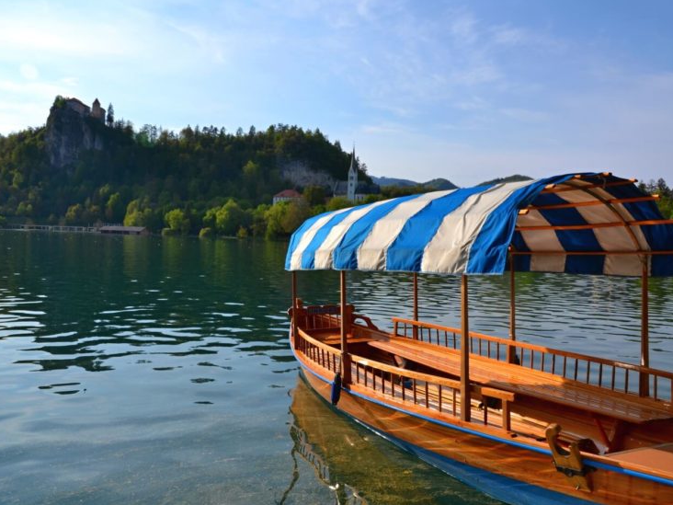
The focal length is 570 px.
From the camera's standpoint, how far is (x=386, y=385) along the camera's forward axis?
11.6 metres

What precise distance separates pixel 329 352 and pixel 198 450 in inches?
137

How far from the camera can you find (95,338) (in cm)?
1993

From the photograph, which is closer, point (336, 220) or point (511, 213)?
point (511, 213)

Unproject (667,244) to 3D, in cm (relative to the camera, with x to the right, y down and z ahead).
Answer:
(610, -15, 1048)

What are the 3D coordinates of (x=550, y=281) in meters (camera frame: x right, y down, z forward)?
(16.71, 2.23, 44.46)

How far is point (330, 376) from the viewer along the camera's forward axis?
11.5 meters

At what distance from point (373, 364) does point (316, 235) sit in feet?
11.2

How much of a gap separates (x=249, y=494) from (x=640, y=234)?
8.17m

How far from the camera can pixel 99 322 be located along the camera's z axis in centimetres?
2305

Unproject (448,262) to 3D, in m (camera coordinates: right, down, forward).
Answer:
(1.66, 0.15, 8.43)

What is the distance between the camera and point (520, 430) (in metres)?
9.17

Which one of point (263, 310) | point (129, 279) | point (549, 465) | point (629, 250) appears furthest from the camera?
point (129, 279)

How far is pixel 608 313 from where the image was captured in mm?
28348

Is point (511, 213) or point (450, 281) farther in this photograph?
point (450, 281)

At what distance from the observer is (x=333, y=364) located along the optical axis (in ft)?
40.6

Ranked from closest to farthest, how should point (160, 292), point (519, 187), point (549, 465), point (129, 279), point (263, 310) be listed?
point (549, 465)
point (519, 187)
point (263, 310)
point (160, 292)
point (129, 279)

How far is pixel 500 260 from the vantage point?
765cm

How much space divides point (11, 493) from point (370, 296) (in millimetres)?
25821

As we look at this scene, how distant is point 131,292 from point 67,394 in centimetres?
1968

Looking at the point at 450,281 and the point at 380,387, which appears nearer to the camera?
the point at 380,387

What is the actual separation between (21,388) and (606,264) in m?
13.8

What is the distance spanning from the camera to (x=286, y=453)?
10307 mm
